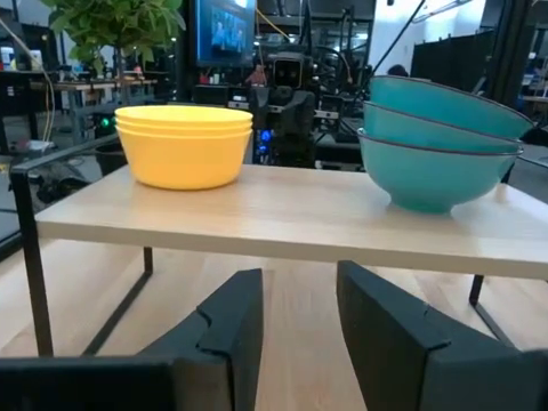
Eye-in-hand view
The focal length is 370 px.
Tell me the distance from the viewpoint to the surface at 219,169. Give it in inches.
Depth: 12.0 in.
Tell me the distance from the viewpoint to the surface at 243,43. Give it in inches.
Depth: 53.4 in.
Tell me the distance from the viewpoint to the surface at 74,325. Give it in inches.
Depth: 13.6 in.
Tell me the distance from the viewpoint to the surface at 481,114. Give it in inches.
Depth: 9.7 in.
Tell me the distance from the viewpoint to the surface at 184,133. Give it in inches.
Depth: 10.8 in.
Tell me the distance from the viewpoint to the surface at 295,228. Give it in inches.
Depth: 9.5 in.
